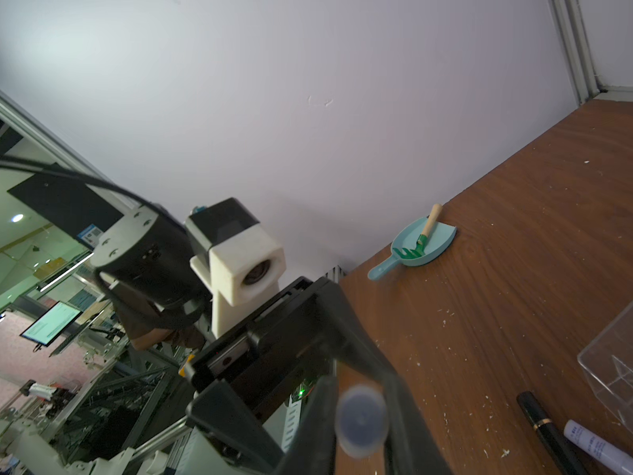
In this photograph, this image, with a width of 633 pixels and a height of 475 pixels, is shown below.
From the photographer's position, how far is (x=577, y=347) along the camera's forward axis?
0.891ft

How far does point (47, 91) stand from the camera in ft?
2.01

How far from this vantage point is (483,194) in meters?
0.57

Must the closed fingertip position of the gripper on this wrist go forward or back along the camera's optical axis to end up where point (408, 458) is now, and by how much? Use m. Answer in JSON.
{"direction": "back", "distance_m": 0.037}

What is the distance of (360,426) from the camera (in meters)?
0.09

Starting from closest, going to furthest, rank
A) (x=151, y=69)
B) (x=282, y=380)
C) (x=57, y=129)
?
(x=282, y=380) → (x=151, y=69) → (x=57, y=129)

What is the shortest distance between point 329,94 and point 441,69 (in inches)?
9.53

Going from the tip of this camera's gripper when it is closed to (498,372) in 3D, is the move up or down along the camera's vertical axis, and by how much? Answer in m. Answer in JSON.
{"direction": "down", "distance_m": 0.112}

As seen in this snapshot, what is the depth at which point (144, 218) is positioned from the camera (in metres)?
0.21

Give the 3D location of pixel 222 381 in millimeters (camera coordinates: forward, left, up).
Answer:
(159, 53, -77)

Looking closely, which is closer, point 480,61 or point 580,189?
point 580,189

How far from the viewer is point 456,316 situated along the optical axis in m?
0.41

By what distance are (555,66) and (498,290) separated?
19.56 inches

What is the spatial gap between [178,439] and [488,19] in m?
1.23

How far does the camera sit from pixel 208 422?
148mm

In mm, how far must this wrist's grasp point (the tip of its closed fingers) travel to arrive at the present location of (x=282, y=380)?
114

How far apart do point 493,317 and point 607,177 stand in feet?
0.94

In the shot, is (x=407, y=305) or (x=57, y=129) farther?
(x=57, y=129)

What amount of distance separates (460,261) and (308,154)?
0.40 meters

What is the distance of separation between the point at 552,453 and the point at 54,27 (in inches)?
37.76

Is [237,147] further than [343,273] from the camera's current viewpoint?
No

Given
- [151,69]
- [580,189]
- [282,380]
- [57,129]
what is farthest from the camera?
[57,129]

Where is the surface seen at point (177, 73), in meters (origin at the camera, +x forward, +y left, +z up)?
(0.575, 0.277, 0.311)

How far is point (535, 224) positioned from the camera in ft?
1.36

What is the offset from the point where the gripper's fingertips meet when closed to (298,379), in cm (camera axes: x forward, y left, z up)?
(10.9, 2.5, -5.0)

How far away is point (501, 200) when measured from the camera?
0.52 metres

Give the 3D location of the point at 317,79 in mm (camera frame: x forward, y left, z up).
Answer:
(563, -6, 312)
